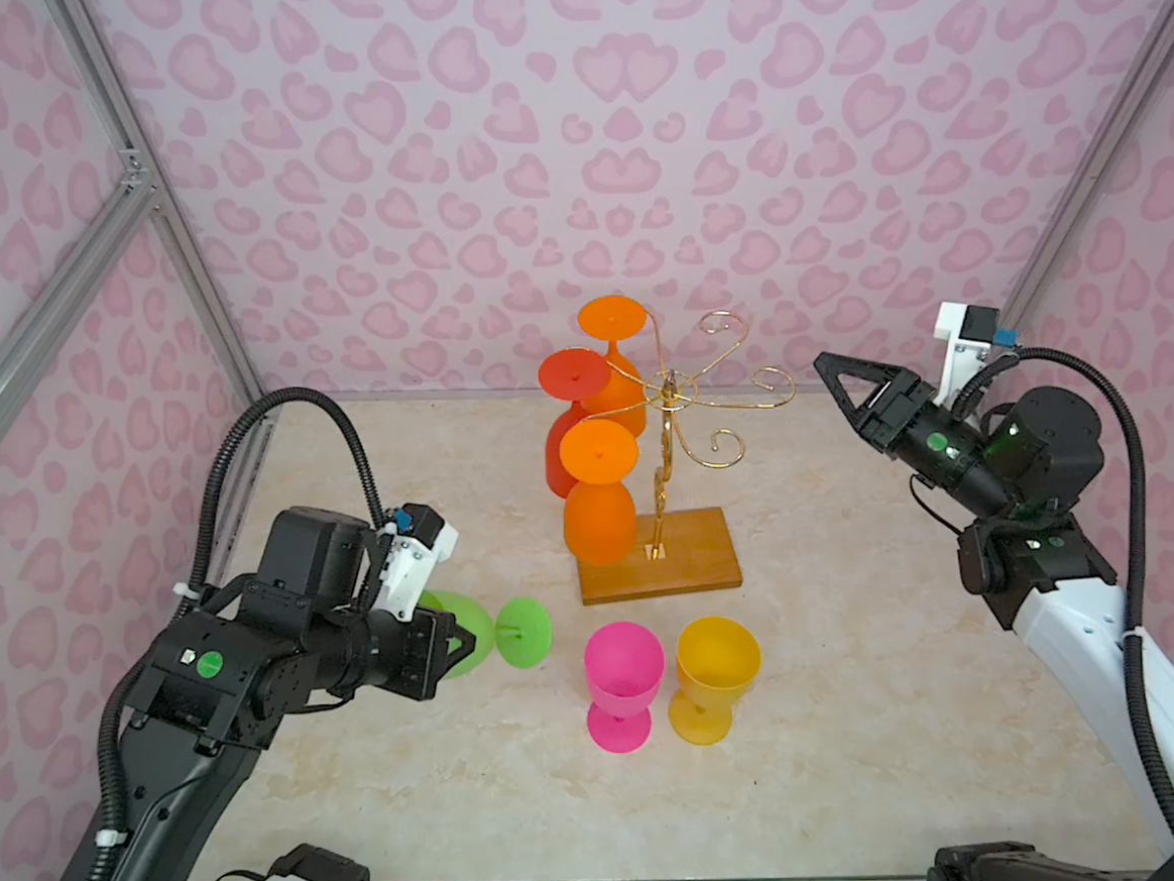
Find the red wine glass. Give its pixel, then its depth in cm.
(577, 376), 77.8 cm
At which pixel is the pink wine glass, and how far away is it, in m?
(623, 660), 0.820 m
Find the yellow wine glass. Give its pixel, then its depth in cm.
(719, 658), 80.4 cm
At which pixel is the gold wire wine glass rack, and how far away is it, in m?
(672, 395), 0.788 m
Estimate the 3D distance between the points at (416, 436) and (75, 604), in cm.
50.4
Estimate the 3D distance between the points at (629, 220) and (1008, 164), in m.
0.491
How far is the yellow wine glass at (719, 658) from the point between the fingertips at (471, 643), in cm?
28.1
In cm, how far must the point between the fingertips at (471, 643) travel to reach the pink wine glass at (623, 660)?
21.0
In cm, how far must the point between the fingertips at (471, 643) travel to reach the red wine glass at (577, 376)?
28.6
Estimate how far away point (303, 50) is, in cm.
86.5
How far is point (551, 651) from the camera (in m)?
0.791
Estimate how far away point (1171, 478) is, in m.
0.886
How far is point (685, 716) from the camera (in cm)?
88.7
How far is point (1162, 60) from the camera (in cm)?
83.8
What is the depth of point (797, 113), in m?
0.929
